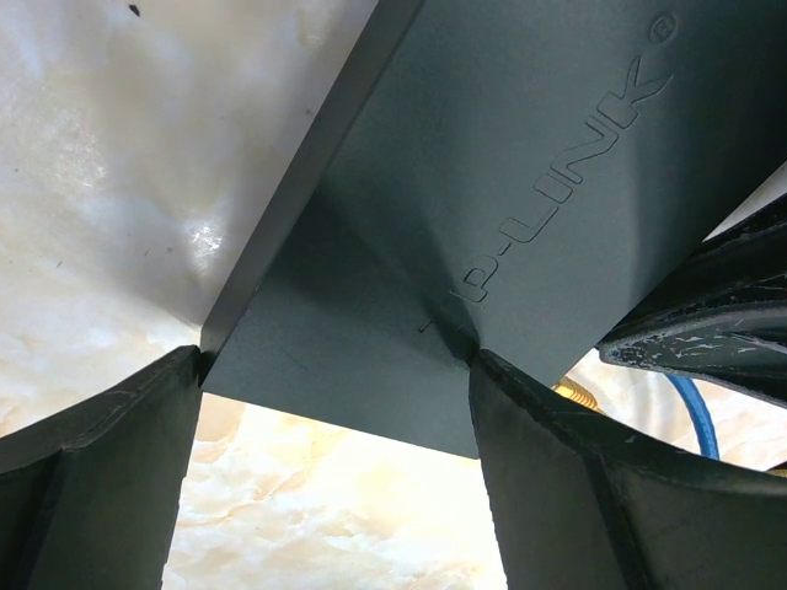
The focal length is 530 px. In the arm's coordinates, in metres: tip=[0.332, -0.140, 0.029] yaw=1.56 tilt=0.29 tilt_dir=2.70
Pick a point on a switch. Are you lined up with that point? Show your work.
Switch: at (490, 184)
Where the gripper would land: (331, 363)
Offset right in the picture ≈ 0.033 m
Offset up in the picture ≈ 0.054 m
Picture right, in the arm's axes = (cos(yaw), sin(yaw)) = (cos(1.56), sin(1.56)) = (0.011, 1.000)
Picture up, in the arm's axes = (-sin(yaw), cos(yaw)) = (-1.000, 0.011)
Move = offset right × picture right + offset up × picture up = 0.033 × (0.011, 1.000) + 0.054 × (-1.000, 0.011) = (-0.054, 0.034) m
Goal = tip + move = (0.332, -0.140) + (-0.054, 0.034) = (0.278, -0.106) m
Length of the move = √((-0.054)² + 0.034²) = 0.064 m
Lined up (within 0.02 m)? 0.064 ≥ 0.02, so no
